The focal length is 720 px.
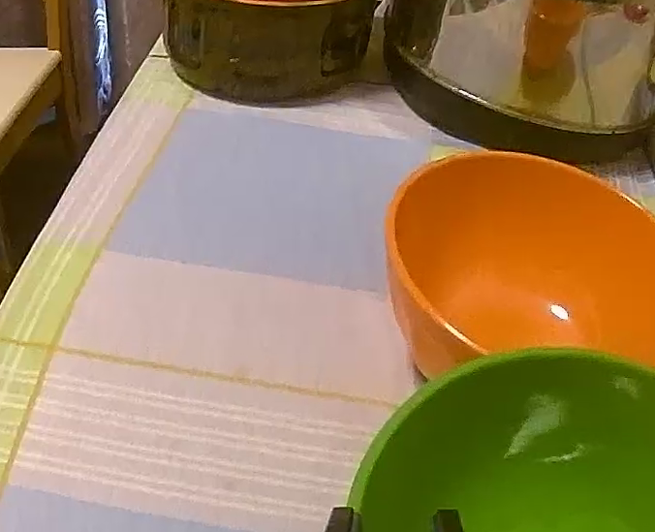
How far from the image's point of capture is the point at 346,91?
0.537 m

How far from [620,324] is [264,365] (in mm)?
179

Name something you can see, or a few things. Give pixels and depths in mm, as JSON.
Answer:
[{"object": "upright orange bowl", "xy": [544, 277], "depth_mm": 377}, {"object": "checked tablecloth", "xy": [224, 316], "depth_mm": 365}, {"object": "green bowl", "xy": [602, 482], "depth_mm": 228}]

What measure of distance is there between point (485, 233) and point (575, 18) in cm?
17.5

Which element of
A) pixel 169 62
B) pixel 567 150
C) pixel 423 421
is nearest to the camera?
pixel 423 421

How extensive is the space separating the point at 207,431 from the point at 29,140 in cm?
133.8

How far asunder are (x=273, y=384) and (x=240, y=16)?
25.7 centimetres

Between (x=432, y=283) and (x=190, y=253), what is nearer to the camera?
(x=432, y=283)

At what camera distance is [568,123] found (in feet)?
1.550

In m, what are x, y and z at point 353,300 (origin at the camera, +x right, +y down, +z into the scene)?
(0.013, 0.018, 0.381)

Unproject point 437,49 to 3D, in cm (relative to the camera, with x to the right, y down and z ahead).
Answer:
(7.3, -14.9, 48.1)

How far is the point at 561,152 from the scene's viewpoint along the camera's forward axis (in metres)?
0.489

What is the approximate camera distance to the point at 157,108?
50.0 cm

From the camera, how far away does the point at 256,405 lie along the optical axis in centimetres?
32.8

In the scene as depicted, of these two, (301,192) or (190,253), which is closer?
(190,253)

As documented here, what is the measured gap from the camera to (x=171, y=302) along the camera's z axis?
0.369m

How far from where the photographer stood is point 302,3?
0.459 metres

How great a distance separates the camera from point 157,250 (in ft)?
1.300
